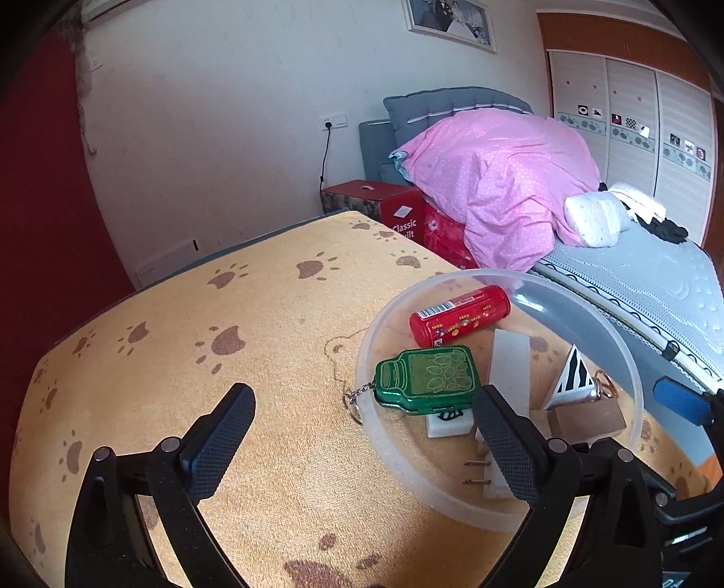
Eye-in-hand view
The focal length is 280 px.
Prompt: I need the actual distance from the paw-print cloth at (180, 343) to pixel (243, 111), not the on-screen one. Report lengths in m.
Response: 1.393

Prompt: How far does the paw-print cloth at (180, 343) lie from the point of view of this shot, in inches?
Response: 10.3

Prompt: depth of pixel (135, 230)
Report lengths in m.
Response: 1.055

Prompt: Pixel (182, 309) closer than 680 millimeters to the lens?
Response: Yes.

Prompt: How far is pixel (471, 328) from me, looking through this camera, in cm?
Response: 21.8

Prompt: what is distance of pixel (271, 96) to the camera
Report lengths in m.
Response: 1.103

